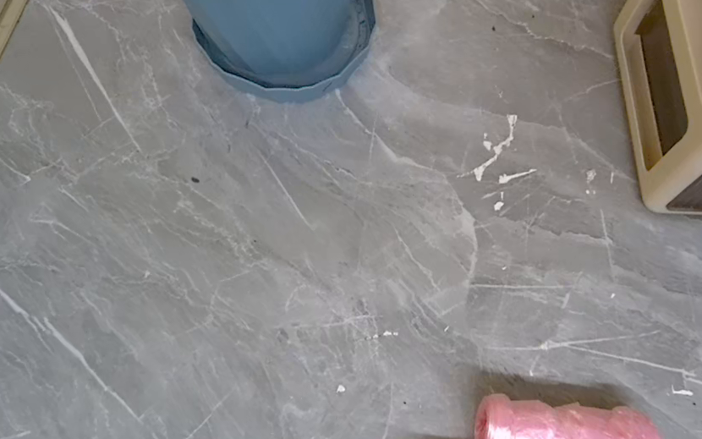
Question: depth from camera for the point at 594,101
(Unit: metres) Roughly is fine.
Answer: 0.42 m

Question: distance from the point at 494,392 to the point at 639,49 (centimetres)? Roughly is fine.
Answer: 26 cm

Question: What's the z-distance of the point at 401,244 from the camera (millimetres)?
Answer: 378 mm

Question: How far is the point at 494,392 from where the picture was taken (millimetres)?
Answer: 341 mm

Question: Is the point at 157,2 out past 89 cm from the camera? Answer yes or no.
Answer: no

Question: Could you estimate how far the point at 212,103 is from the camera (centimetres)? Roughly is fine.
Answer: 42 cm

